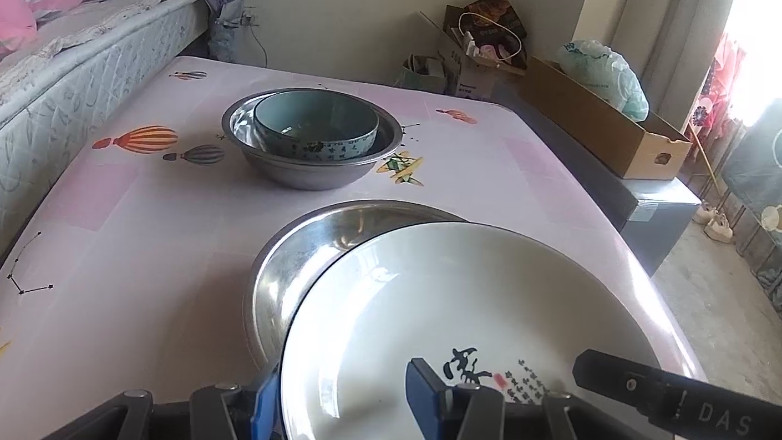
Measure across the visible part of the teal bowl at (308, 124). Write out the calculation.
True size: about 11.2 cm
Opposite edges: (254, 121), (376, 129)
Size in the image = sqrt((376 - 254)^2 + (129 - 121)^2) = 122 px
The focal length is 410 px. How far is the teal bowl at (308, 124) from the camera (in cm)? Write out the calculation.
Depth = focal length * true size / size in the image = 410 * 11.2 / 122 = 37.6 cm
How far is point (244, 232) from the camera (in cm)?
31.7
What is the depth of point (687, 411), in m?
0.109
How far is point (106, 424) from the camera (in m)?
0.077
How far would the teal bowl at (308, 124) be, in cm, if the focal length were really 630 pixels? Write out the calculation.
Depth = focal length * true size / size in the image = 630 * 11.2 / 122 = 57.8 cm
